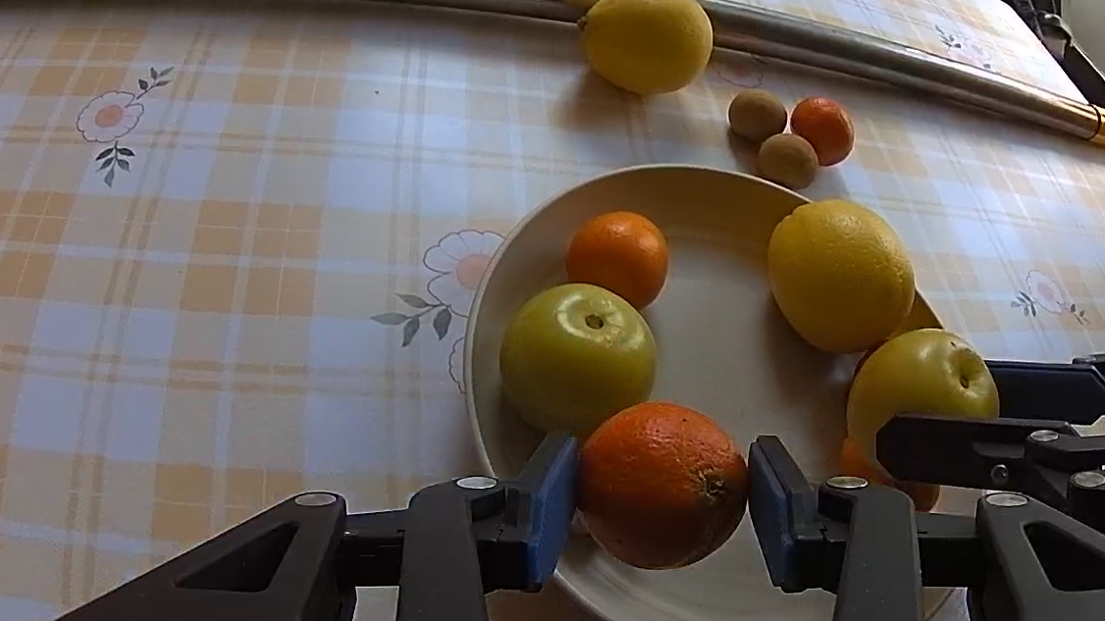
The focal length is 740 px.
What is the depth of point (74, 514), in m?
0.160
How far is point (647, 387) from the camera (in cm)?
22.1
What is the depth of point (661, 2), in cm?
32.2
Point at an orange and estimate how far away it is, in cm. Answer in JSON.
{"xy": [660, 483], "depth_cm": 13.2}
